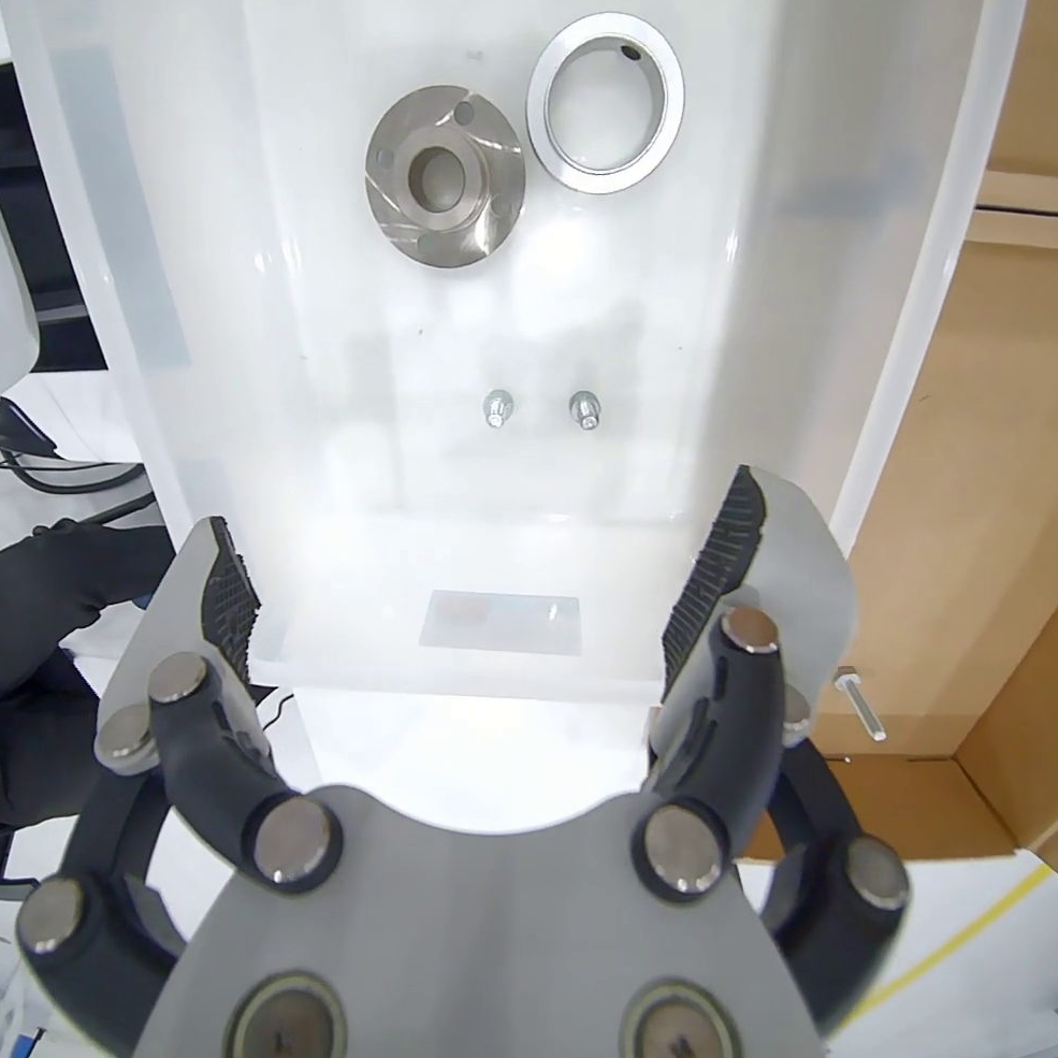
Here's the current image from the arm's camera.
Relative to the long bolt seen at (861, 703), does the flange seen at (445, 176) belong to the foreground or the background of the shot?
the foreground
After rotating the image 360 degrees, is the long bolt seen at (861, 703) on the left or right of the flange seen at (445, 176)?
right
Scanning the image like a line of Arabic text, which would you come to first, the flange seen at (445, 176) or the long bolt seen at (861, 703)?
the long bolt
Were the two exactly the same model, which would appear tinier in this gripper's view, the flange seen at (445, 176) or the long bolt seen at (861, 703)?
the long bolt
